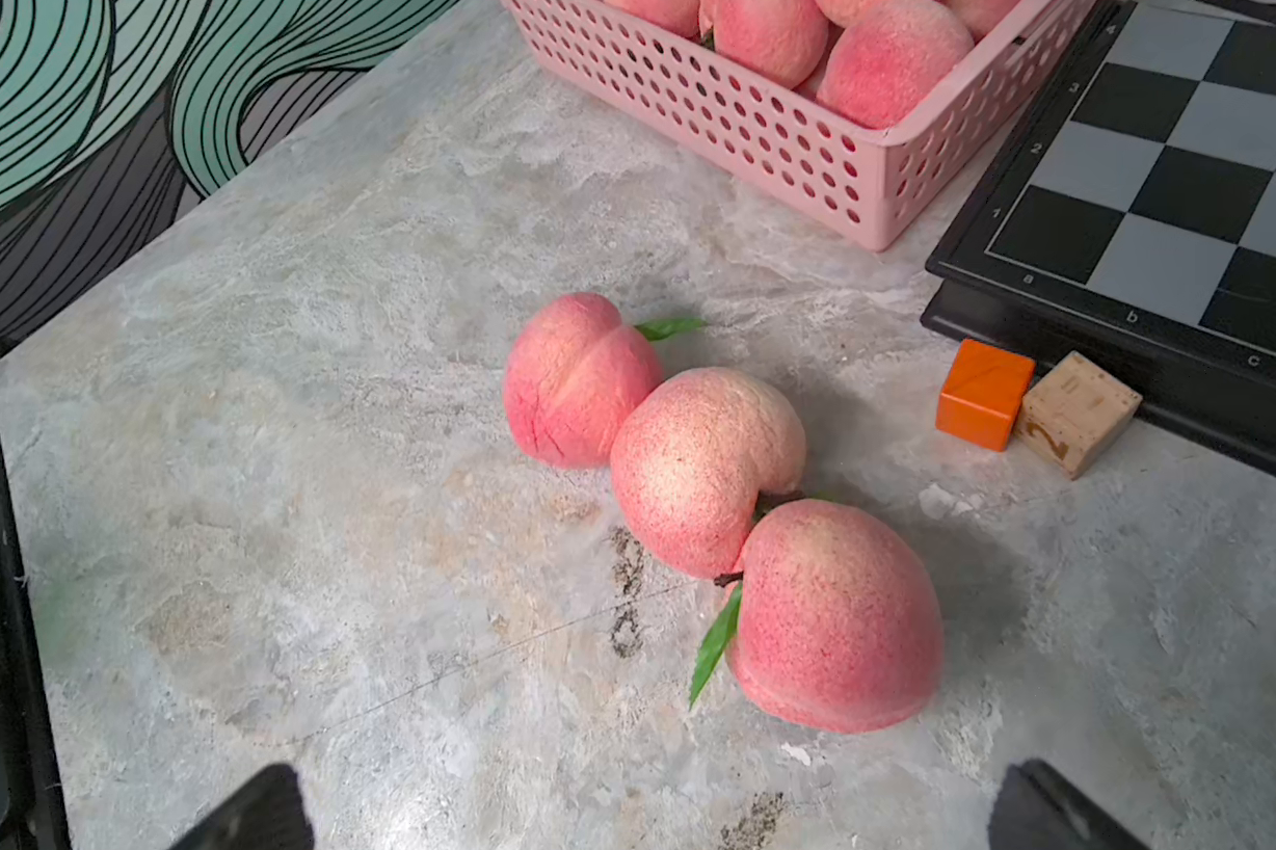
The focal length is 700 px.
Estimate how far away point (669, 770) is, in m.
0.275
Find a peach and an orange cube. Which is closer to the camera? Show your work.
Peach: at (712, 445), depth: about 26.0 cm
Orange cube: at (988, 379), depth: about 28.6 cm
Compare the depths: 26.0 < 28.6
Closer to the camera: peach
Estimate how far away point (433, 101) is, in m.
0.544
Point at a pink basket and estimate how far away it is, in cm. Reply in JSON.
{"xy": [857, 177], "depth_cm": 32.4}
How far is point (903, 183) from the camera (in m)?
0.334
